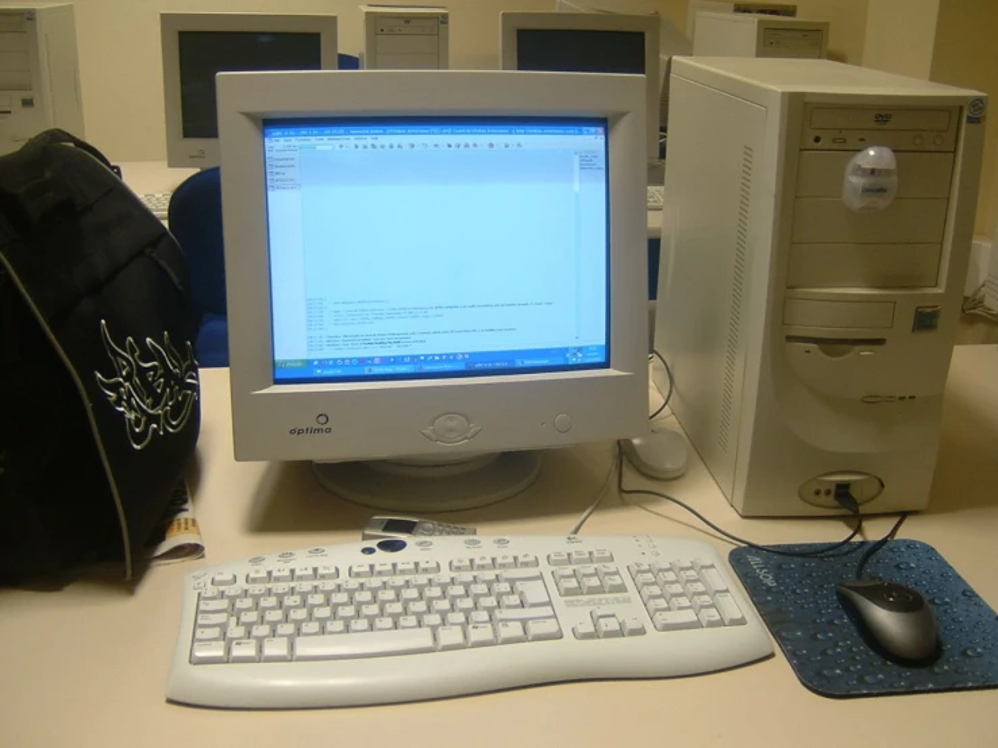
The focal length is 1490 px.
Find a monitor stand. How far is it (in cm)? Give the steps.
Location: (431, 481)
Endpoints: (323, 486), (539, 473)
Apparent size = sqrt((539 - 323)**2 + (486 - 473)**2) = 216 px
Physical size ~ 21.1 cm
Depth = focal length * physical size / apparent size = 1490 * 21.1 / 216 = 145.6 cm
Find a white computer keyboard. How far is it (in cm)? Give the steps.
Location: (454, 617)
Endpoints: (178, 637), (746, 601)
Apparent size = sqrt((746 - 178)**2 + (637 - 601)**2) = 569 px
Physical size ~ 46.5 cm
Depth = focal length * physical size / apparent size = 1490 * 46.5 / 569 = 121.8 cm
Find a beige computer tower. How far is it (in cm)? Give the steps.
Location: (813, 277)
Endpoints: (813, 62), (813, 512)
Apparent size = 512 - 62 = 450 px
Physical size ~ 41.0 cm
Depth = focal length * physical size / apparent size = 1490 * 41.0 / 450 = 135.8 cm
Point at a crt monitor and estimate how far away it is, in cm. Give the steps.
Location: (432, 273)
Endpoints: (315, 463), (562, 74)
Apparent size = sqrt((562 - 315)**2 + (463 - 74)**2) = 461 px
Physical size ~ 42.3 cm
Depth = focal length * physical size / apparent size = 1490 * 42.3 / 461 = 136.7 cm
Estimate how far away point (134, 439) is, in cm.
128.1
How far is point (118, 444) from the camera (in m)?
1.251
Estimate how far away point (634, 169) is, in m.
1.377
